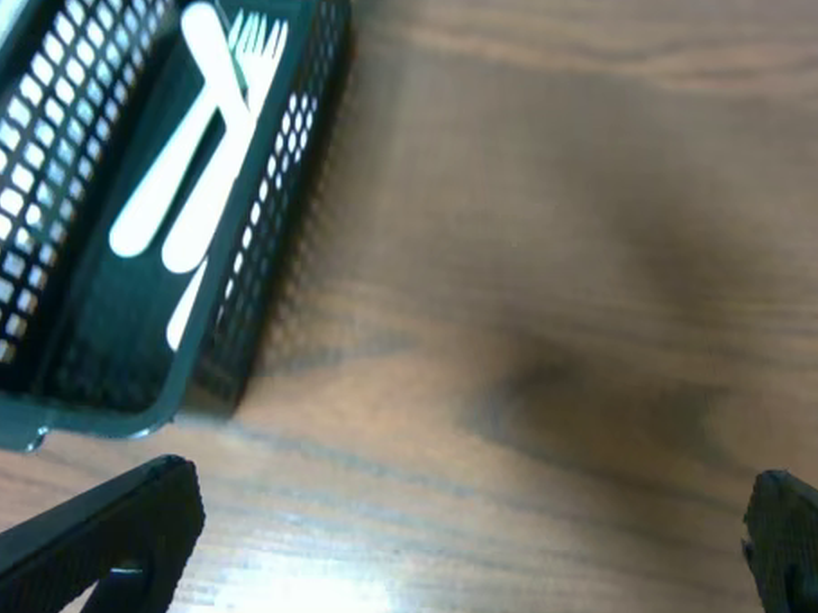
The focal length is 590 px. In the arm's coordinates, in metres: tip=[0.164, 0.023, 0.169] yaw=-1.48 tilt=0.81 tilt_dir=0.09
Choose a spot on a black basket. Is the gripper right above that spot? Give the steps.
Black basket: at (35, 354)
Spot straight below the gripper: (470, 524)
Error right in the picture ≈ -0.207 m
Error up in the picture ≈ 0.072 m
Picture right, in the arm's axes = (cos(yaw), sin(yaw)) = (cos(-1.48), sin(-1.48)) = (0.091, -0.996)
Picture up, in the arm's axes = (-sin(yaw), cos(yaw)) = (0.996, 0.091)
Move = error right × picture right + error up × picture up = -0.207 × (0.091, -0.996) + 0.072 × (0.996, 0.091) = (0.053, 0.213) m
New position = tip + move = (0.164, 0.023) + (0.053, 0.213) = (0.217, 0.236) m
Distance to move = √(0.053² + 0.213²) = 0.219 m
Lined up (within 0.02 m)? 0.219 ≥ 0.02, so no
